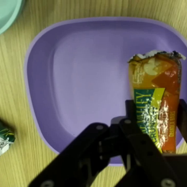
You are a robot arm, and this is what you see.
In terms of distance to the camera, between the purple plate at (x=87, y=75) and the granola bar at (x=154, y=74) the larger belongs to the purple plate.
Relative to the camera, pixel (x=22, y=177) sits at a depth of 0.347 m.
The distance between the camera and pixel (x=55, y=150) comes out to 0.249 m.
